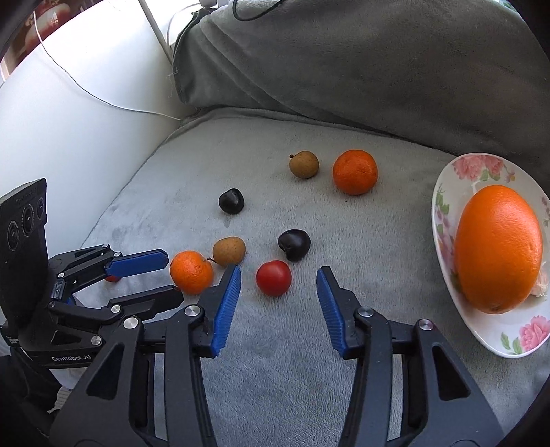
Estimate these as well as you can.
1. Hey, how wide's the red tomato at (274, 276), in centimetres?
My estimate is 2.4 cm.
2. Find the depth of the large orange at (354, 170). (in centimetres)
Roughly 16.0 cm from the viewpoint.
